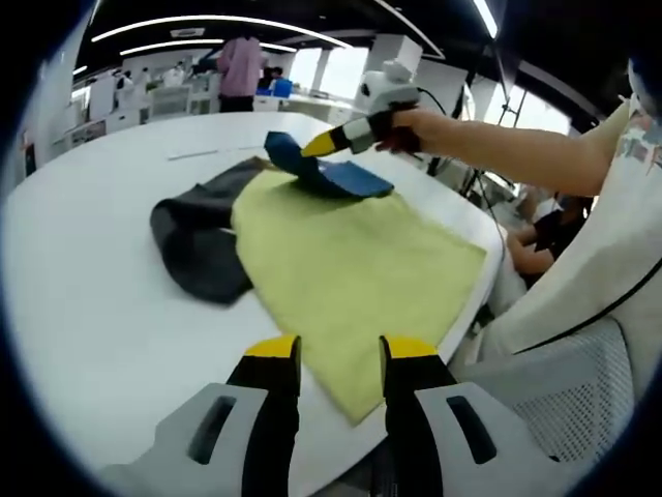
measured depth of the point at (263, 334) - 161 mm
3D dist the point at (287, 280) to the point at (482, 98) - 5002 mm
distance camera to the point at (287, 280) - 207 mm
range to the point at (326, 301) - 203 mm
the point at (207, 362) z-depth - 127 mm
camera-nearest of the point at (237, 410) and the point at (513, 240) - The point at (237, 410)
